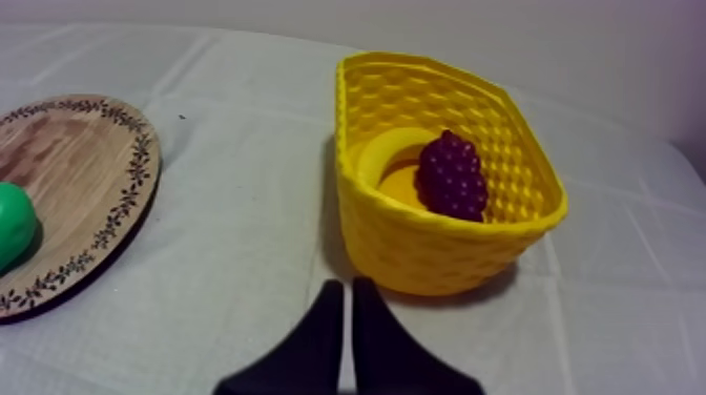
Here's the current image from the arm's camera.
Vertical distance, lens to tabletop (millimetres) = 268
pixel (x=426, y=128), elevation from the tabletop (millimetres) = 31
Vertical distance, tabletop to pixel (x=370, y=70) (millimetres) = 90
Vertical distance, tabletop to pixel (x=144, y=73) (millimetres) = 0
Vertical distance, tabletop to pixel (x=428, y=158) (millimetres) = 33
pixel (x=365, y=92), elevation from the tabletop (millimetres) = 66
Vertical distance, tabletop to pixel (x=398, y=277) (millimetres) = 33
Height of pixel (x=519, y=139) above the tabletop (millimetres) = 81
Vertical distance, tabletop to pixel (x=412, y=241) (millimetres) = 80
